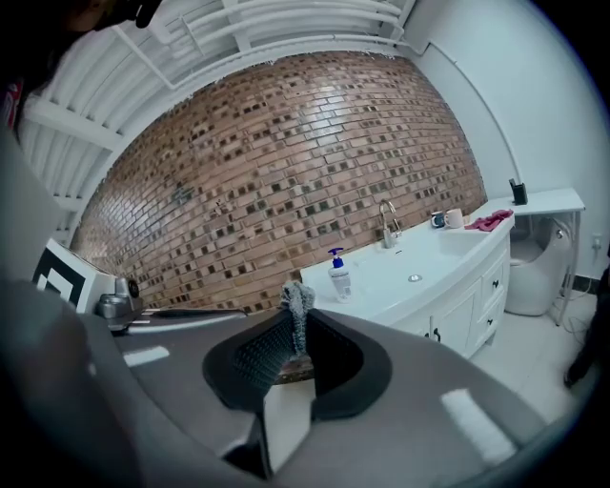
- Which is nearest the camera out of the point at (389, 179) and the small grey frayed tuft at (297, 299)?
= small grey frayed tuft at (297, 299)
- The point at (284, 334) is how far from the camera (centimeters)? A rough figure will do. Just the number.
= 9
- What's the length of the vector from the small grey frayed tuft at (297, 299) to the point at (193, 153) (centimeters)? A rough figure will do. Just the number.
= 113
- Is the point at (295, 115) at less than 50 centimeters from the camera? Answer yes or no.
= no
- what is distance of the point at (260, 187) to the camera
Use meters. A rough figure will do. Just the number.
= 0.75
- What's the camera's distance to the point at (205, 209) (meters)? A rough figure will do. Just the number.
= 0.75
